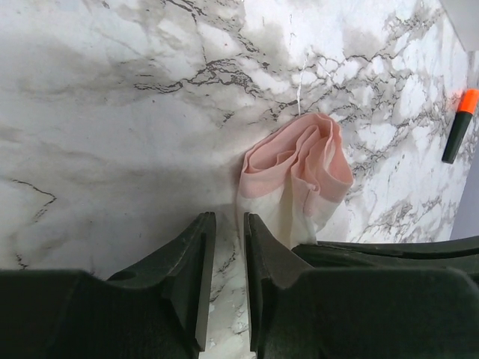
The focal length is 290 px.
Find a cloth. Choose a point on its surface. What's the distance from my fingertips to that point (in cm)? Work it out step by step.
Where the fingertips would meet: pixel (228, 220), depth ≈ 14.9 cm
Cloth: pixel (296, 175), depth ≈ 16.6 cm
Ahead = object depth − fingertip depth = 16.6 − 14.9 = 1.7 cm
Right of the fingertips ≈ 3.8 cm
Down from the fingertips ≈ -2.3 cm
Distance = √(ahead² + right² + down²) = √(1.7² + 3.8² + (-2.3)²) = 4.8 cm
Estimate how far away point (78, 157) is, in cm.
10.6
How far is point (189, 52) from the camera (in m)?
0.12
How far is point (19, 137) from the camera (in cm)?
9.3
